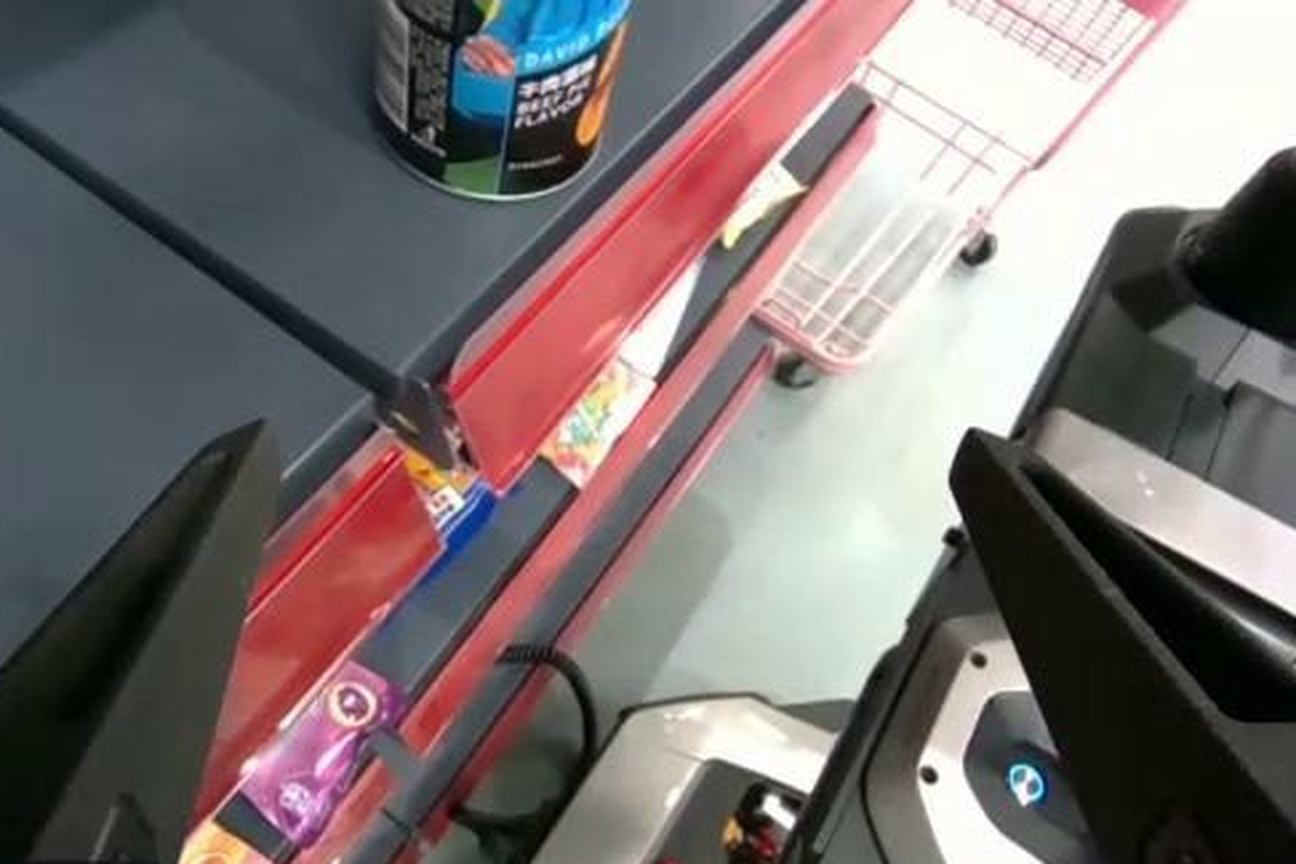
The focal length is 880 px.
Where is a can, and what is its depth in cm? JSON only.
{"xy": [494, 68], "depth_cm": 21.7}
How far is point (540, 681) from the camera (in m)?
1.018
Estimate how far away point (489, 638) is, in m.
0.636
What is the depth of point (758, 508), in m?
1.297
